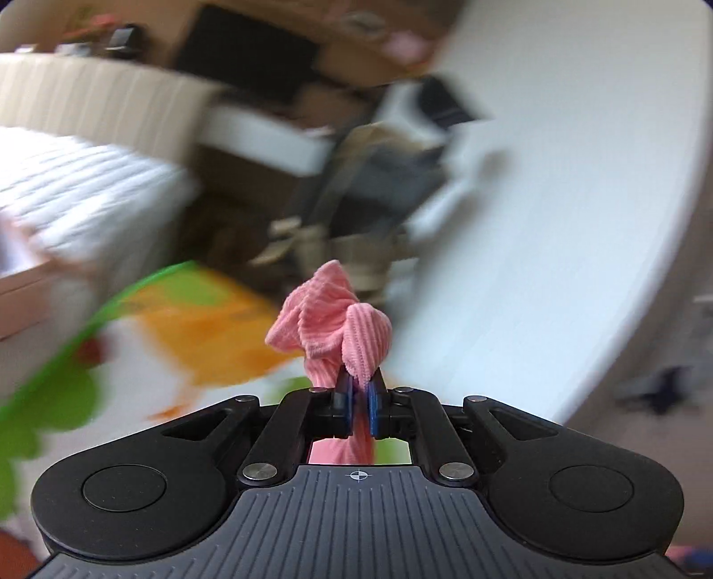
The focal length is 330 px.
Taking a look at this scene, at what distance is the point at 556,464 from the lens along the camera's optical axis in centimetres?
5.6

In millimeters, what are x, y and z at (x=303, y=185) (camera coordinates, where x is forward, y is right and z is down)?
(731, -122, -249)

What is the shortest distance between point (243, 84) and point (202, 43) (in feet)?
1.032

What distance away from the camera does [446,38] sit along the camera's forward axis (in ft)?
4.468

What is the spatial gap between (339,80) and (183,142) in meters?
0.909

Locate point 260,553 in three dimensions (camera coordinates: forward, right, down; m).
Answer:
(0.038, -0.015, 0.040)

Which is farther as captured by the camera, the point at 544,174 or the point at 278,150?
the point at 278,150

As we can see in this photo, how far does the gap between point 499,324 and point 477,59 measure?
1.149 metres

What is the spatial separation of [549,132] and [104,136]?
1.487 metres

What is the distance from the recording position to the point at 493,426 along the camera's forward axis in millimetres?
76

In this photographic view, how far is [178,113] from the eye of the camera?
36.26 inches

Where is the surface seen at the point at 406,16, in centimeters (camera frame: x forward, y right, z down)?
(131.2, 26.6, -148.7)

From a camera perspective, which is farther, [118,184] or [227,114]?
[227,114]

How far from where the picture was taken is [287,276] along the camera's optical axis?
38.15 inches

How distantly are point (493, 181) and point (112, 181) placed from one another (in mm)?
1089

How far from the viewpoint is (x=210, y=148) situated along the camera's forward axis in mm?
1188

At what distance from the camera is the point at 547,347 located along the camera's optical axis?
0.702m

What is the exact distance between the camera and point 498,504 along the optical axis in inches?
1.90

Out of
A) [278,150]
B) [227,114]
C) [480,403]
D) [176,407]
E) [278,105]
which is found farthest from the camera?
[278,105]

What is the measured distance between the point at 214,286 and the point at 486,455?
46.1 cm

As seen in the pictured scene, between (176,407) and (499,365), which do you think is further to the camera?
(499,365)

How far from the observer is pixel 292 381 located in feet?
1.171

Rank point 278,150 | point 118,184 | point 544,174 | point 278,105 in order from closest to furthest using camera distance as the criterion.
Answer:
point 118,184 < point 544,174 < point 278,150 < point 278,105
